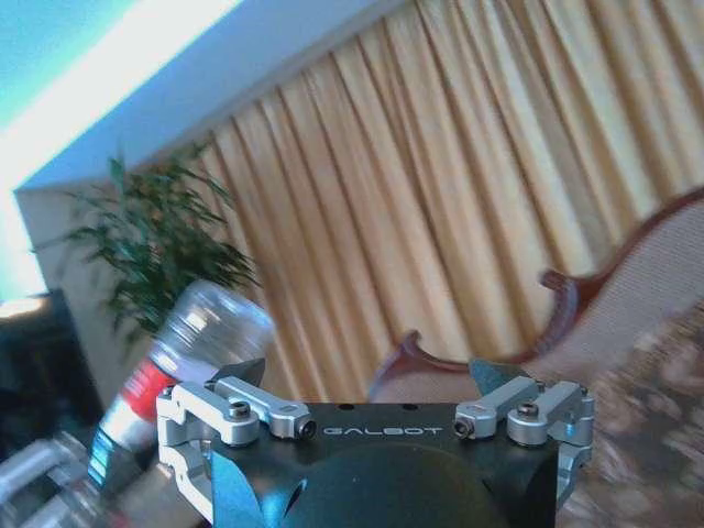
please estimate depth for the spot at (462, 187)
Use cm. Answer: ~208.5 cm
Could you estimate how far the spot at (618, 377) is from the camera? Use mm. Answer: ~1190 mm
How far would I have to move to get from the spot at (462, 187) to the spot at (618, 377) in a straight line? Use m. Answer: ~1.150 m
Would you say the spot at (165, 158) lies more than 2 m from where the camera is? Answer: yes
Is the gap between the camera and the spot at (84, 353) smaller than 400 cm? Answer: yes
